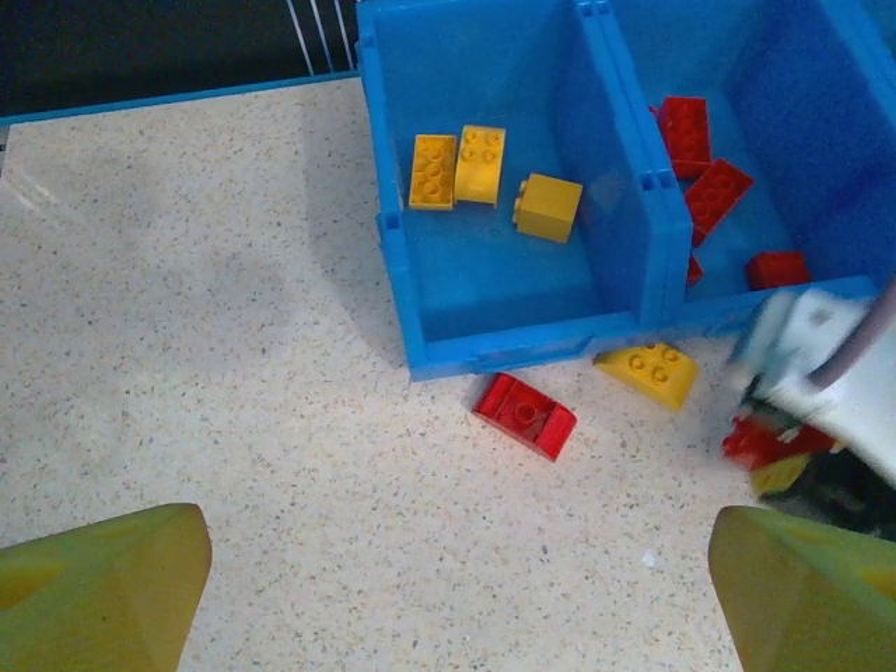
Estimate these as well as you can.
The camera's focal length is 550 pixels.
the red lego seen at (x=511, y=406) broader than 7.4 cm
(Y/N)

N

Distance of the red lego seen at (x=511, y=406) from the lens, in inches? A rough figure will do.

Estimated at 14 in.

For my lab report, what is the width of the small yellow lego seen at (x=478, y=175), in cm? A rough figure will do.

My estimate is 3 cm.

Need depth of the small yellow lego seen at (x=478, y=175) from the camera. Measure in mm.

391 mm from the camera.

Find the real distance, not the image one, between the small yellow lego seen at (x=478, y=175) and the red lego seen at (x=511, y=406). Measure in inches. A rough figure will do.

They're about 7 in apart.

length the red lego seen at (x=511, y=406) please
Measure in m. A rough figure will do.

It comes to about 0.06 m.

